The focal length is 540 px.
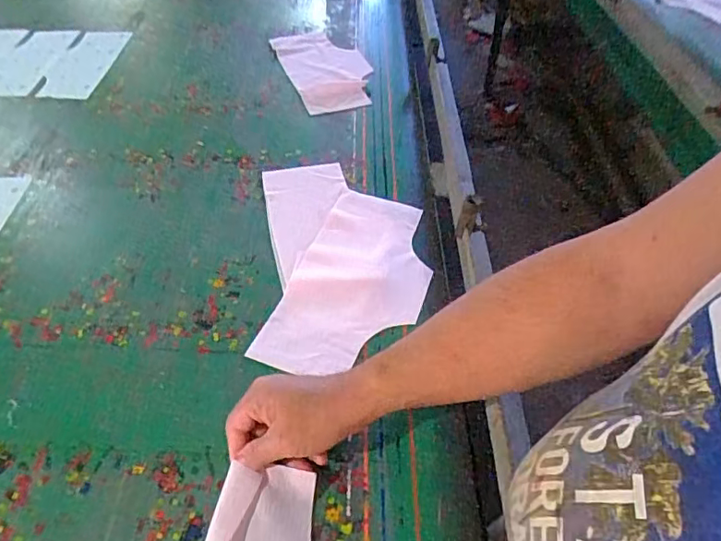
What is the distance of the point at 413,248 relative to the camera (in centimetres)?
73.8

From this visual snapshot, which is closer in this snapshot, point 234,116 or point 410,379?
point 410,379

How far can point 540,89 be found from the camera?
1.507m

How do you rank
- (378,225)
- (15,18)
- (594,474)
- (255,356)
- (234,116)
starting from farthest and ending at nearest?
(15,18) → (234,116) → (378,225) → (255,356) → (594,474)

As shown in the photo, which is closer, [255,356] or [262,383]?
[262,383]

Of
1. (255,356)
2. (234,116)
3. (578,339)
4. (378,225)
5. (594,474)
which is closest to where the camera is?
(594,474)

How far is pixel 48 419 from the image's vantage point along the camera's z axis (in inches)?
21.51

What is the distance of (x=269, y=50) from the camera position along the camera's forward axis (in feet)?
3.692

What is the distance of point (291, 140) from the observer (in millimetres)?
907

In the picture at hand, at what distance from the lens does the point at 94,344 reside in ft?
2.010

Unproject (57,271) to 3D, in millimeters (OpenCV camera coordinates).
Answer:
(-392, 2, 683)

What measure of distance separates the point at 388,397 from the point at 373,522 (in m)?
0.123

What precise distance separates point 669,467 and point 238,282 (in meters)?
0.516

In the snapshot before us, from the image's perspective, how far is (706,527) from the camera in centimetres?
26.6

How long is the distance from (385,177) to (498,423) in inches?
17.31

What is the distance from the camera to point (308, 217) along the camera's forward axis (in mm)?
764

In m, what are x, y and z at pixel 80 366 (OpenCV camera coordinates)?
(-0.313, 0.108, 0.593)

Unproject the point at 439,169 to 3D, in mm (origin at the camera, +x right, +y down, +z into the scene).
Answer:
(128, -164, 888)

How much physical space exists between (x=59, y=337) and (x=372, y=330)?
36.6 centimetres

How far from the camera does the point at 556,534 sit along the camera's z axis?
35.4cm

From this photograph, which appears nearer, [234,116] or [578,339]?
[578,339]

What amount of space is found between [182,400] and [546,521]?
37.5 centimetres

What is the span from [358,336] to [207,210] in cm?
30.4
